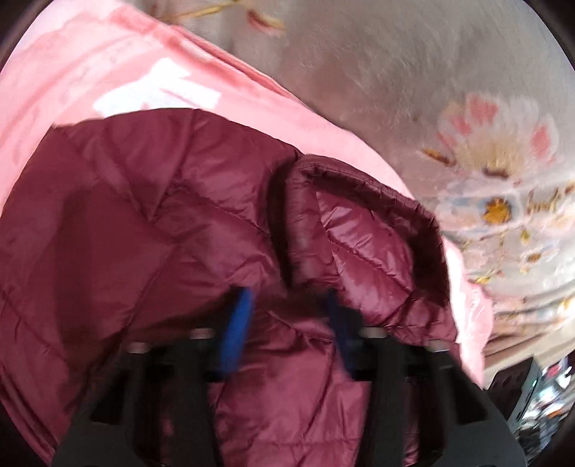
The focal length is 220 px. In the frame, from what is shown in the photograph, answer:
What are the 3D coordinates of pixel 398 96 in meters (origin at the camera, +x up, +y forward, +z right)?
(0.147, 0.183, 0.119)

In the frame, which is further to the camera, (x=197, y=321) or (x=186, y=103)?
(x=186, y=103)

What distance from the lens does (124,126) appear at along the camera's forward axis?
0.324 ft

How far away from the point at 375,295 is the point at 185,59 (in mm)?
296

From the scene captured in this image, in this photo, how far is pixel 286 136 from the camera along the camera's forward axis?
202mm

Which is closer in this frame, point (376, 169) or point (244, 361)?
point (244, 361)

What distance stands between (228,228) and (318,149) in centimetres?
14.4

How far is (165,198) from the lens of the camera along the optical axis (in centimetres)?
10.9

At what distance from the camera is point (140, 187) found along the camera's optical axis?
0.328 ft

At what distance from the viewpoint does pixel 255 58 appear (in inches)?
7.59

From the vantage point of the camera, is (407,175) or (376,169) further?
(407,175)

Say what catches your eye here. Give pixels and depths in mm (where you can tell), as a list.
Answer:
- pink blanket [107,65]
- maroon quilted puffer jacket [150,223]: 102 mm

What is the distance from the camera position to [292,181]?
0.422 feet

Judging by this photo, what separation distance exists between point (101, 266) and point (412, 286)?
0.27 m

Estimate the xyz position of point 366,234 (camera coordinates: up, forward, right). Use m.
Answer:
(-0.001, 0.182, 0.068)

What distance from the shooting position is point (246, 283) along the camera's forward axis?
0.12 m

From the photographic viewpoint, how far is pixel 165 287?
93mm

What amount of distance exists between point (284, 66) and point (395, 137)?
16.2 cm
